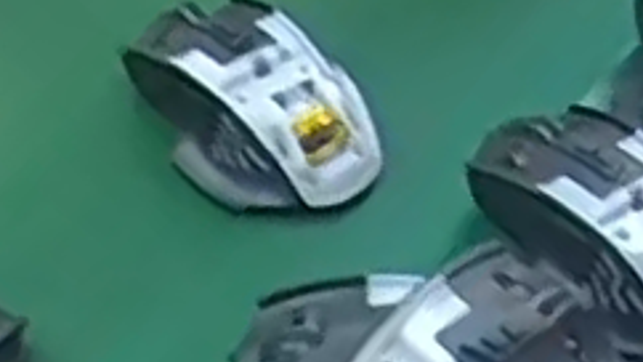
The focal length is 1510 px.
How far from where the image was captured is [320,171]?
1.857 feet

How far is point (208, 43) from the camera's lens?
586 mm

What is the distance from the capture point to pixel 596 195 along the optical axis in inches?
20.18

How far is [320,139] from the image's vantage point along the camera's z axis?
0.572 metres

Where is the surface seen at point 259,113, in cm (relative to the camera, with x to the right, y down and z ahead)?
(-2.3, -2.5, 56.6)

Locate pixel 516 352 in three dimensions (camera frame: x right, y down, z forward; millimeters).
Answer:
(55, 48, 418)

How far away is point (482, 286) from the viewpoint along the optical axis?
17.49 inches

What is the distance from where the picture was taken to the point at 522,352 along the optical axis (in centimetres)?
41.9

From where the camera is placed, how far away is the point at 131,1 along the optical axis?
1.465 m

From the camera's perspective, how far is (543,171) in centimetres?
53.4

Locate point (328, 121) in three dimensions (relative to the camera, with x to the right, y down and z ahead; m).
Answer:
(0.003, -0.023, 0.574)

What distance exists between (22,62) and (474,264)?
104.6 centimetres

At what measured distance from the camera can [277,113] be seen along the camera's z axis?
56.6 cm

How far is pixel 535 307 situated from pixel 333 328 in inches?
2.74
